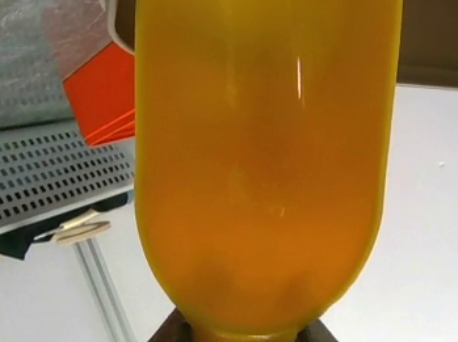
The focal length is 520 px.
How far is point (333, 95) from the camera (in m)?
0.094
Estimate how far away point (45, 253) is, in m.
0.823
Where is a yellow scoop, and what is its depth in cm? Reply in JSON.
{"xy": [269, 15], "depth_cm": 8.9}
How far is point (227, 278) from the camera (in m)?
0.104
